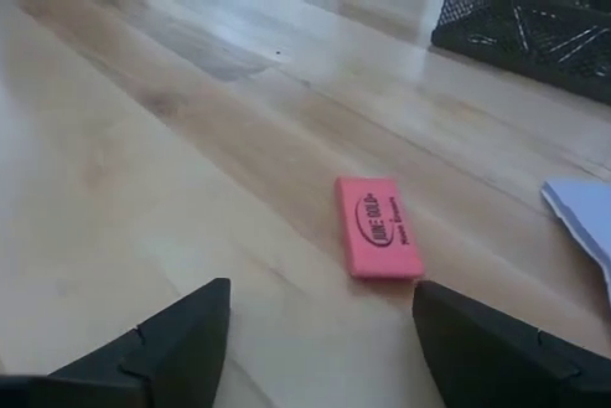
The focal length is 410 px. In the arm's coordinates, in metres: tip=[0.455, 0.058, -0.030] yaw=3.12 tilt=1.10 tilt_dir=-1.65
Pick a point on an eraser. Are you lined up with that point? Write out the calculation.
Eraser: pixel (378, 226)
Spot straight below the gripper: (325, 293)
Offset right in the image ≈ 0.014 m
Offset up in the image ≈ 0.015 m
Image right, in the arm's axes = (cos(yaw), sin(yaw)) = (cos(3.12), sin(3.12)) = (-1.000, 0.022)
Image up, in the arm's axes = (-sin(yaw), cos(yaw)) = (-0.022, -1.000)
Move = offset right × image right + offset up × image up = 0.014 × (-1.000, 0.022) + 0.015 × (-0.022, -1.000) = (-0.014, -0.015) m
Goal = tip + move = (0.455, 0.058) + (-0.014, -0.015) = (0.441, 0.043) m
Length of the move = √((-0.014)² + (-0.015)²) = 0.021 m
Lined up (within 0.02 m)? 0.021 ≥ 0.02, so no
